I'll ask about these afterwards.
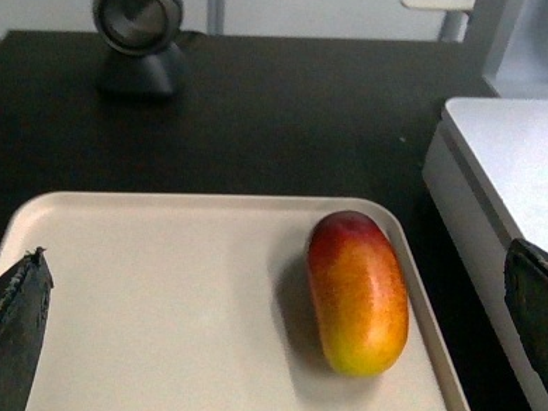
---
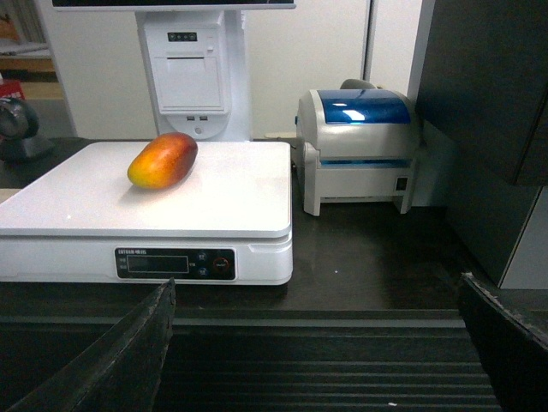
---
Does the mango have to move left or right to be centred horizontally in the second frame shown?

Right

